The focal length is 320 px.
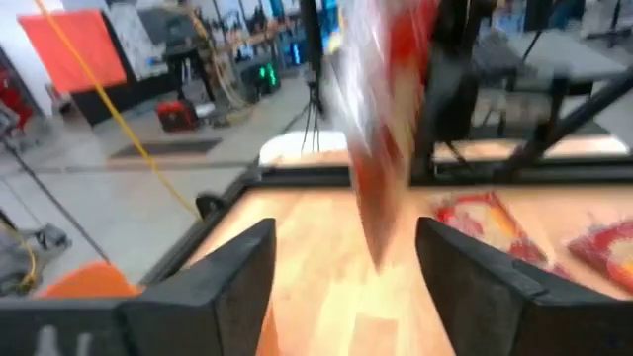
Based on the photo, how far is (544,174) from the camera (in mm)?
526

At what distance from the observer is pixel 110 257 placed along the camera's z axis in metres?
2.137

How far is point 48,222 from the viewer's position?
2736 mm

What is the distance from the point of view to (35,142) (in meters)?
5.103

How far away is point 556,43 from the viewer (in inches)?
39.67

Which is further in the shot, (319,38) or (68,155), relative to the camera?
(68,155)

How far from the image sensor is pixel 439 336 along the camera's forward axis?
0.342 meters

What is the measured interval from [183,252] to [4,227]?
287.1 cm

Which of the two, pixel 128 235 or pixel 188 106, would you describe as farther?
pixel 188 106

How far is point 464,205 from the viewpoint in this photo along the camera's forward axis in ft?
1.629

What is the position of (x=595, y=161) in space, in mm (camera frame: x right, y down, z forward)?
(465, -33, 532)

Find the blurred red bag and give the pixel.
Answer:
(385,129)

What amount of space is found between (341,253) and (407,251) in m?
0.097

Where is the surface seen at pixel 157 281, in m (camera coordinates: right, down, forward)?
(-0.246, 0.153, 0.485)

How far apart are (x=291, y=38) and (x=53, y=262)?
4401mm

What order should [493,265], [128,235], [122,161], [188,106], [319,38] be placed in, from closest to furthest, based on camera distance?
1. [493,265]
2. [319,38]
3. [128,235]
4. [122,161]
5. [188,106]

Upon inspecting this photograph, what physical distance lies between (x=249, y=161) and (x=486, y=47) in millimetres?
2403

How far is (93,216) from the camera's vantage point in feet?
8.958
